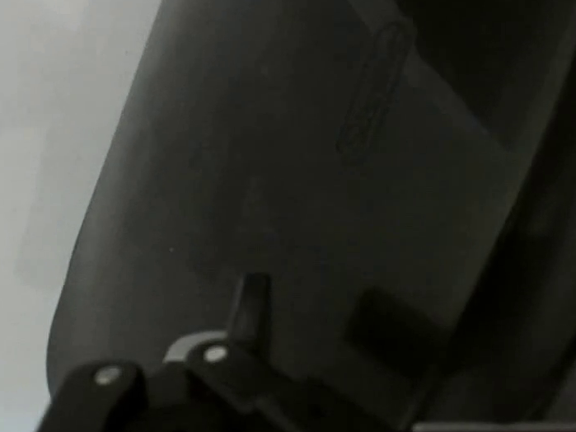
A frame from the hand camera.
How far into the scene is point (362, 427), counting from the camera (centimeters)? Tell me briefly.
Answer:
Point (362, 427) sits 8.6 centimeters from the camera.
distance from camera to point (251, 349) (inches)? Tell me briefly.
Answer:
Point (251, 349) appears at a camera distance of 4.9 inches.
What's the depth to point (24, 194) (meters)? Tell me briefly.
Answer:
Measured from the camera, point (24, 194) is 0.473 meters away.
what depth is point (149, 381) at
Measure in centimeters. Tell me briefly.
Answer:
The estimated depth of point (149, 381) from the camera is 11.4 centimeters.
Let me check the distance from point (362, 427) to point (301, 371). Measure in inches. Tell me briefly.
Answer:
distance from point (362, 427) to point (301, 371) is roughly 3.3 inches
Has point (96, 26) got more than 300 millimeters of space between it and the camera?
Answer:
Yes.
